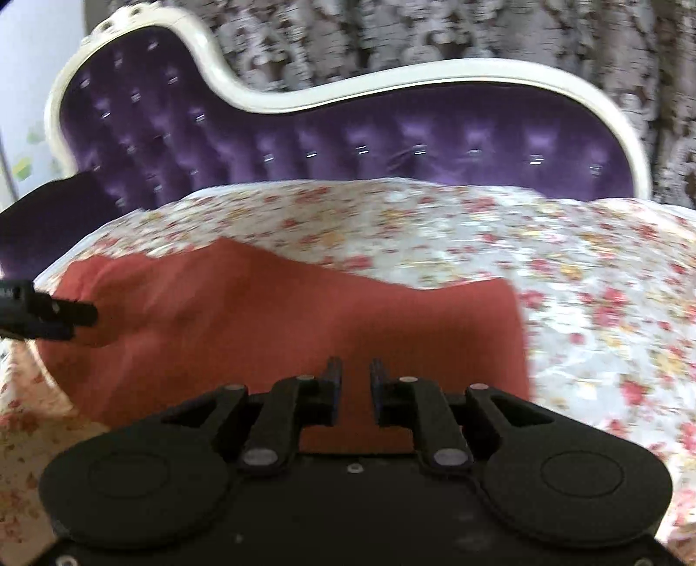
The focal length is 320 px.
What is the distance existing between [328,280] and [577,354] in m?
0.217

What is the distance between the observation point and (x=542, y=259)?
0.295 meters

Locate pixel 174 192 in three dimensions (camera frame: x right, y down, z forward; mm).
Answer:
(-427, -211, 653)

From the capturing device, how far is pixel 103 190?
1.935ft

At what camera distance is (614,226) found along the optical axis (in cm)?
33.4

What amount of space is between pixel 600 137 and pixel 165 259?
64.8 centimetres

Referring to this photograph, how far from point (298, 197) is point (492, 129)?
319mm

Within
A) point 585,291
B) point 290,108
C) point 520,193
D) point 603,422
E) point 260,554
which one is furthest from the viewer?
point 290,108

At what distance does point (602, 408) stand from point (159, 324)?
0.365 metres

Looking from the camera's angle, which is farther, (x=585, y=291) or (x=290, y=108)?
(x=290, y=108)

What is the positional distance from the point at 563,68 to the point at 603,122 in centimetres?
11.0

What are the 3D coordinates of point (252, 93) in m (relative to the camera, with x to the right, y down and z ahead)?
(-0.218, -0.392, 0.569)

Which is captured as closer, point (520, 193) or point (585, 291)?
point (585, 291)

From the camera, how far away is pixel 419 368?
0.204 m

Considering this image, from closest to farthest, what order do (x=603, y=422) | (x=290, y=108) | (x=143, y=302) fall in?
(x=603, y=422), (x=143, y=302), (x=290, y=108)

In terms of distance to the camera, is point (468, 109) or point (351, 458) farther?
point (468, 109)

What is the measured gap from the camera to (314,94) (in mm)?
526

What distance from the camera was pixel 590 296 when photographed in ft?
0.788

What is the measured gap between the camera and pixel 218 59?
1.770ft

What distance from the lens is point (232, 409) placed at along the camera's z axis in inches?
2.80

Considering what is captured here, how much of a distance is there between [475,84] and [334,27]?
0.896ft

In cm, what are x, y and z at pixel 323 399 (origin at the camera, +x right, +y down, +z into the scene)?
(-1.0, 3.3, 8.9)

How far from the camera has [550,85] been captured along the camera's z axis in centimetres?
36.8
